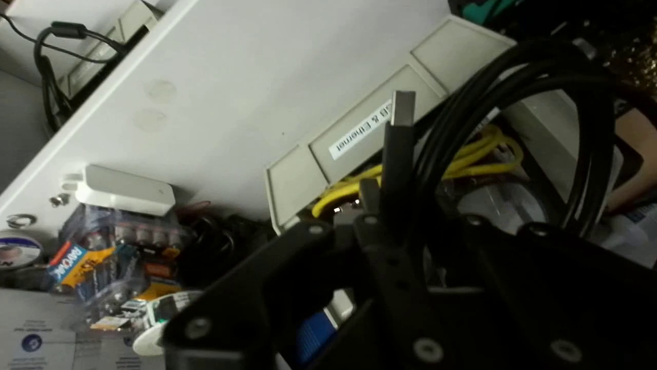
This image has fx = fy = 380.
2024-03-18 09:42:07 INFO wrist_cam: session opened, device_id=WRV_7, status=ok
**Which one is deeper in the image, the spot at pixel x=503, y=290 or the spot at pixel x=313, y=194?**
the spot at pixel x=313, y=194

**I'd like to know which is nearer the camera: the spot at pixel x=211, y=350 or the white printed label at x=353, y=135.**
the spot at pixel x=211, y=350

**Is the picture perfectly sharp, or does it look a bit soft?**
It looks a bit soft and grainy.

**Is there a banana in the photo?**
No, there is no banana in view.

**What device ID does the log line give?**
WRV_7

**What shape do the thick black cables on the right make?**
They curve round in loose loops.

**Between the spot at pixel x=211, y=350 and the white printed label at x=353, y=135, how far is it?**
~22.2 cm

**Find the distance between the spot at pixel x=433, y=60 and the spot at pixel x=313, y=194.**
~12.9 cm

